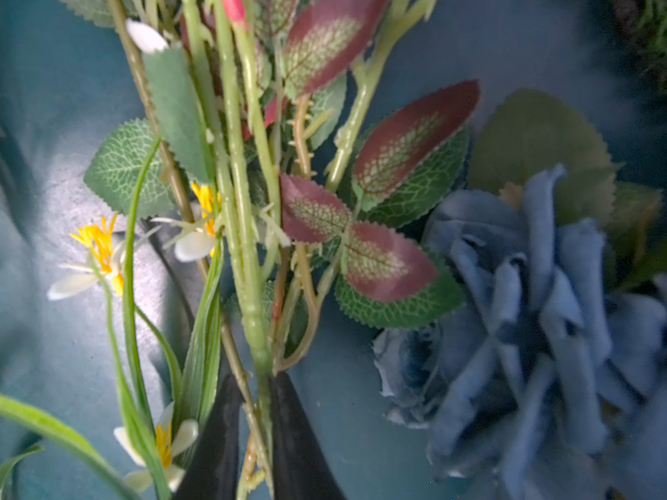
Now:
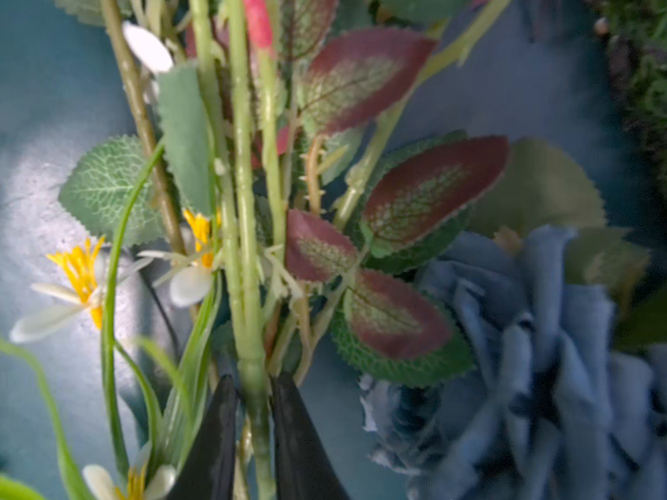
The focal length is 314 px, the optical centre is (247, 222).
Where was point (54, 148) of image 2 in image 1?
[81, 139]
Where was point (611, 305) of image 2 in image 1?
[602, 236]
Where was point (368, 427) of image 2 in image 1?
[385, 392]
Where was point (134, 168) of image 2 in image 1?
[146, 148]
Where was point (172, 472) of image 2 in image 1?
[194, 425]
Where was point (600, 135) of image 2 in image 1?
[612, 83]
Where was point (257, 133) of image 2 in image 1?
[246, 104]
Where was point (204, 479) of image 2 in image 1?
on the gripper
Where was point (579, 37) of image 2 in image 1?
out of view
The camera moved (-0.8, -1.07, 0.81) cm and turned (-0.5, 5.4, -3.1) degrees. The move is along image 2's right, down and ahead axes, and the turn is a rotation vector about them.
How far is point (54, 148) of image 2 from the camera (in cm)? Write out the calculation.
Match in image 1: (81, 139)
Lens distortion: small
Corrected for the turn = (81, 139) rotated by (0.5, -5.4, 3.1) degrees = (46, 121)
Shift in y = 121 - 148 = -27 px
Pixels from centre = 121 - 222 = -101 px
Depth = (focal length * move down - pixels from centre * move ahead) / shift = (314 * (-1.07) - (-101) * 0.81) / (-27) = (-335.98 - (-81.81)) / (-27) = -254.17 / (-27) = 9.4 cm
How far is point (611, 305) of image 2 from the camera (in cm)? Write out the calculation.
Match in image 1: (602, 236)
Lens distortion: small
Corrected for the turn = (602, 236) rotated by (0.5, -5.4, 3.1) degrees = (540, 249)
Shift in x = 540 - 611 = -71 px
Pixels from centre = 540 - 247 = 293 px
Depth = (focal length * move right - pixels from centre * move ahead) / shift = (314 * (-0.8) - 293 * 0.81) / (-71) = (-251.2 - 237.33) / (-71) = -488.53 / (-71) = 6.9 cm
